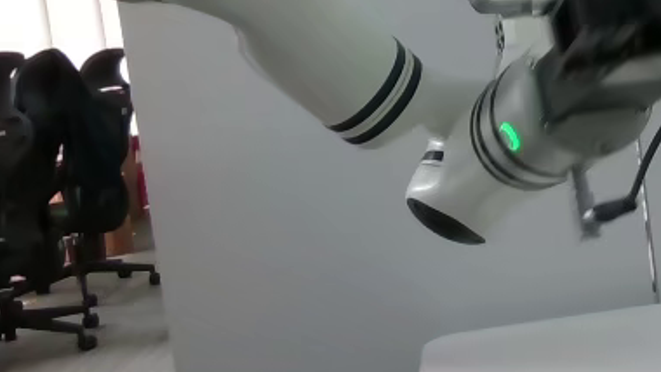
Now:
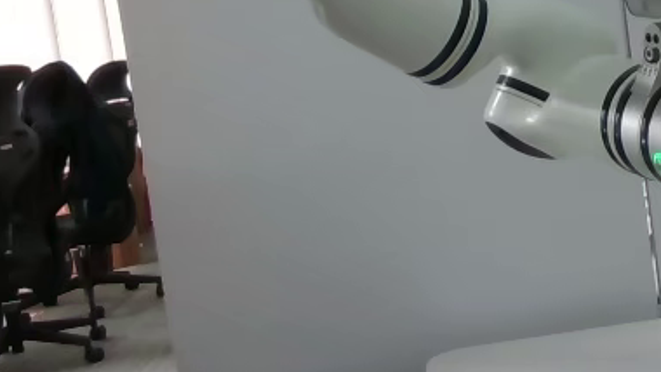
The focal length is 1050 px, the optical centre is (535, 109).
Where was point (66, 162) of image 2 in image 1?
[60, 150]
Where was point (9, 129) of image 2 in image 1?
[2, 116]
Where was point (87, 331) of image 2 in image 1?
[80, 319]
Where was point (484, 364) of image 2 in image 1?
[479, 350]
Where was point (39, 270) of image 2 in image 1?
[32, 258]
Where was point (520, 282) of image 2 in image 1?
[515, 269]
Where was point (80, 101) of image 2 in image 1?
[74, 89]
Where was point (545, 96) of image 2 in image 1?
moved
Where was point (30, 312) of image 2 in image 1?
[23, 299]
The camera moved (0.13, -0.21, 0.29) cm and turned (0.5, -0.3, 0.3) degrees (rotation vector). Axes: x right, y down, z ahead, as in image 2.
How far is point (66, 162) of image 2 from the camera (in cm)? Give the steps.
Same point in image 1: (60, 150)
Lens distortion: small
Corrected for the turn = (60, 150) rotated by (-0.5, 0.3, -0.3) degrees = (67, 162)
Parallax in x = 67 - 66 = 1 px, too small to triangulate
Estimated depth ≈ 387.8 cm
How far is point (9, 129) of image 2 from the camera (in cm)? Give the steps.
Same point in image 1: (2, 116)
Lens distortion: too large to triangulate
Estimated depth ≈ 322.1 cm
